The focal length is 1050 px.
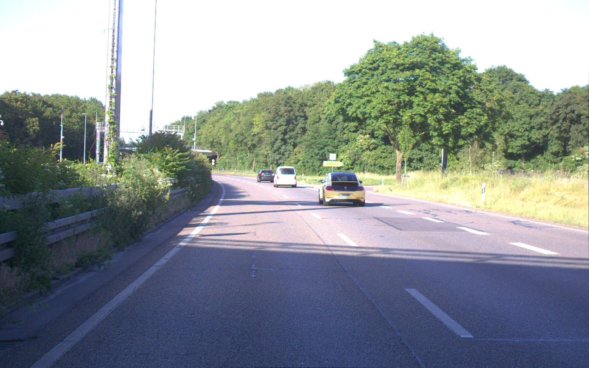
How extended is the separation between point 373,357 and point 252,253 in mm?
10097

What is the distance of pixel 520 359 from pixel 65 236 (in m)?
8.42

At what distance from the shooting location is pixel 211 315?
1076cm

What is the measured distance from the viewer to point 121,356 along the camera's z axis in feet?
27.5

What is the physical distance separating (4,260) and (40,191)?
2471mm

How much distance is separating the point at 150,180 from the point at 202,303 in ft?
47.1

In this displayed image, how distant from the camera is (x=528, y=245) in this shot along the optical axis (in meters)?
22.0

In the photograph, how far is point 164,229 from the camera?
25101mm

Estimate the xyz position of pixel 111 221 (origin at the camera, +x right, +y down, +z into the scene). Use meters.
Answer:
(-3.15, 0.72, 18.34)

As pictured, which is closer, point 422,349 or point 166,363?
point 166,363

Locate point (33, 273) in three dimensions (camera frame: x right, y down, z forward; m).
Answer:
(-3.00, 1.07, 12.17)

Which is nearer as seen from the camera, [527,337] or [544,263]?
[527,337]

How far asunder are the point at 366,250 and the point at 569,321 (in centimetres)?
914

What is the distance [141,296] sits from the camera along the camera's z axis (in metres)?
12.4

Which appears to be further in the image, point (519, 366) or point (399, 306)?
point (399, 306)

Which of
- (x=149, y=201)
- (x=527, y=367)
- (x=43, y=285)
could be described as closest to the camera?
(x=527, y=367)

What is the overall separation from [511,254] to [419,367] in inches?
452

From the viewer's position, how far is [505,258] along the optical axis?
1838 centimetres

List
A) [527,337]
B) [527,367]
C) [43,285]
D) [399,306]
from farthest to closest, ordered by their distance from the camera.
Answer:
1. [43,285]
2. [399,306]
3. [527,337]
4. [527,367]

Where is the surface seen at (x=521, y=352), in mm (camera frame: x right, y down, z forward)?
(1929, 1444, 8865)

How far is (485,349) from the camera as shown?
8912 millimetres

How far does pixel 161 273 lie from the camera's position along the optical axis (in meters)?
15.0

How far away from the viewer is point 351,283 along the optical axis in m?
14.0
